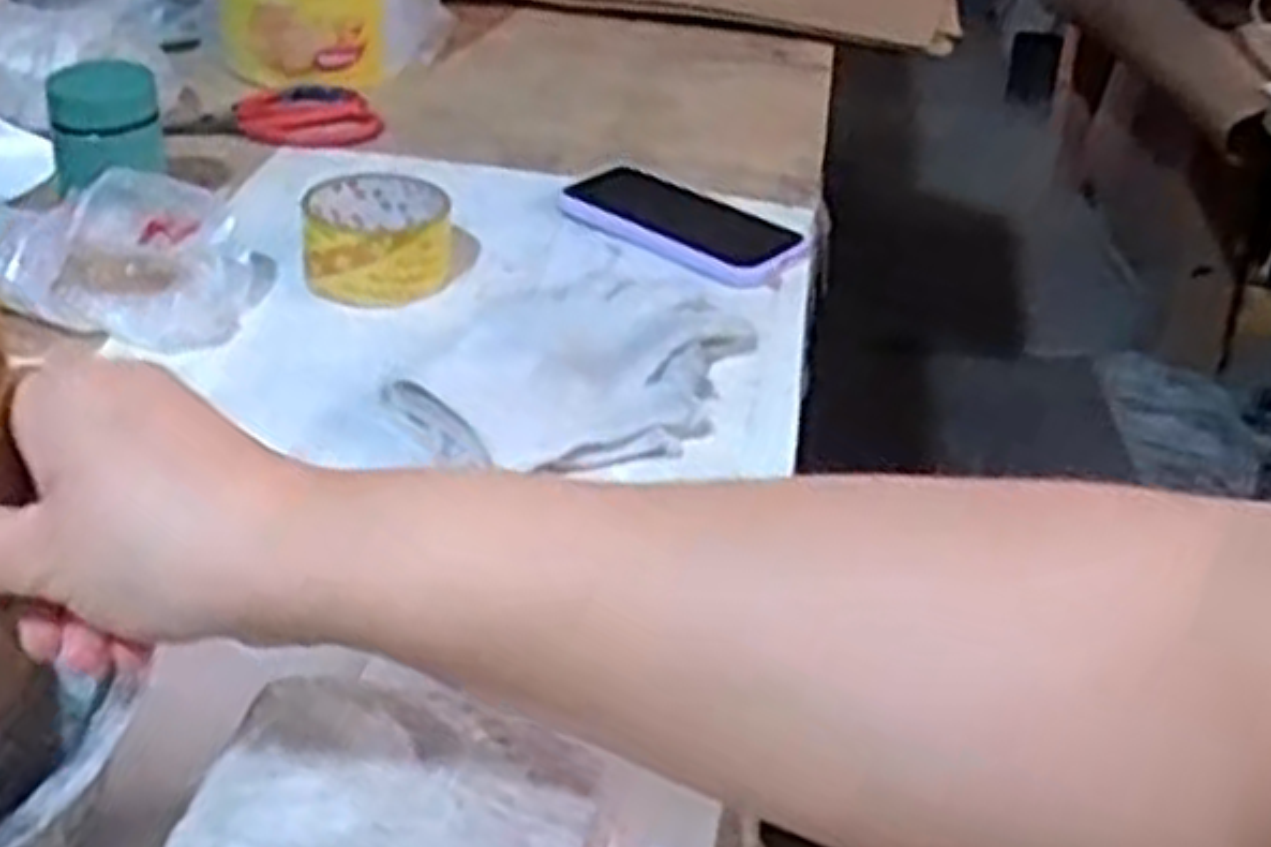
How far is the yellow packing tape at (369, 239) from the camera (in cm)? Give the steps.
Endpoints: (301, 237), (456, 237)
True size ≈ 9.0 cm
Apparent size = 456 − 301 = 155 px
Focal length ≈ 1490 px
Distance = focal length × true size / apparent size = 1490 × 9.0 / 155 = 86.5 cm
